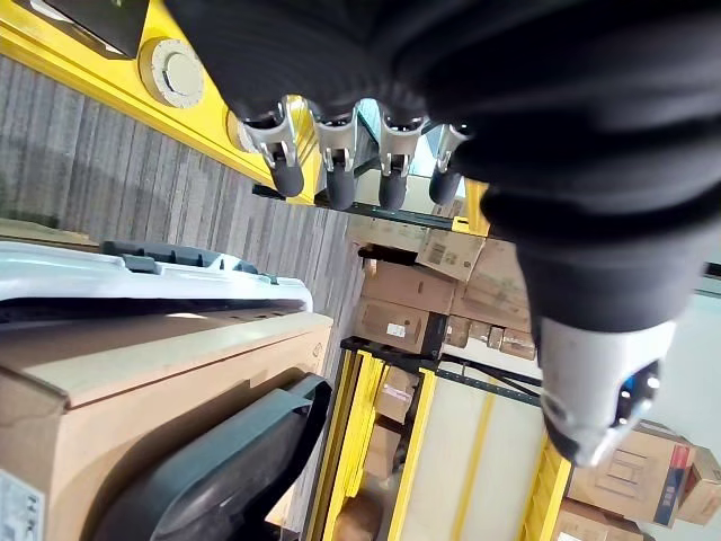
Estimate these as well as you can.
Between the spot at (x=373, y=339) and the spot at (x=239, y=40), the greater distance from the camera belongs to the spot at (x=373, y=339).
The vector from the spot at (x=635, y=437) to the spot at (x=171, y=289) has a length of 7 feet.
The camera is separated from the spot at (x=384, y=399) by 6 feet.
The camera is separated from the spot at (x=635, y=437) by 5 feet.
